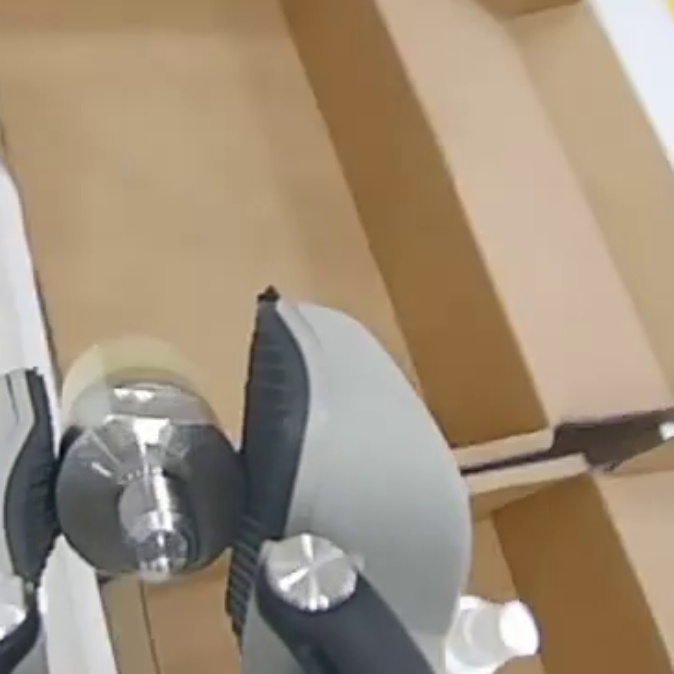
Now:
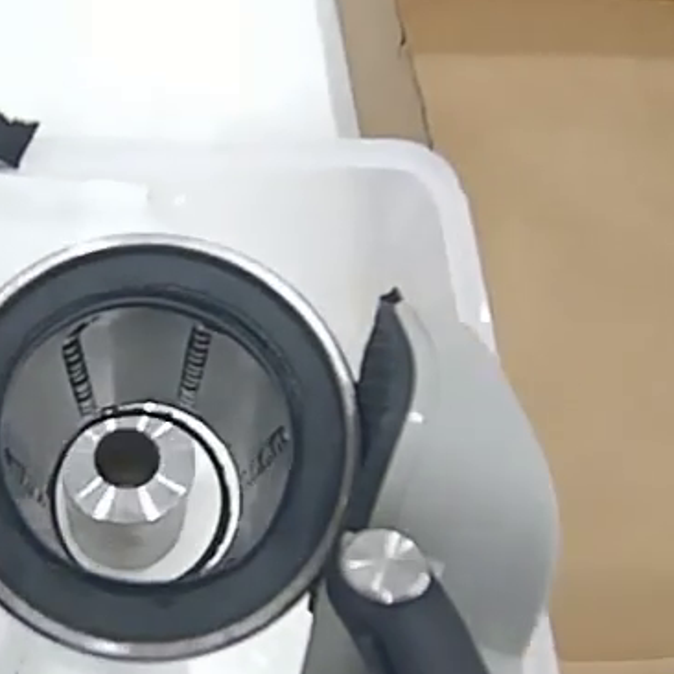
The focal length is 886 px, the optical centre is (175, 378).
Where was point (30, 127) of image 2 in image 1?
out of view
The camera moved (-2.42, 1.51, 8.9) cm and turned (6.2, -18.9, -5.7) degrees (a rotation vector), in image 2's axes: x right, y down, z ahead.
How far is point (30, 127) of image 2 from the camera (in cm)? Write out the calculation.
Match in image 1: out of view, so can't triangulate
Depth ≈ 22.7 cm
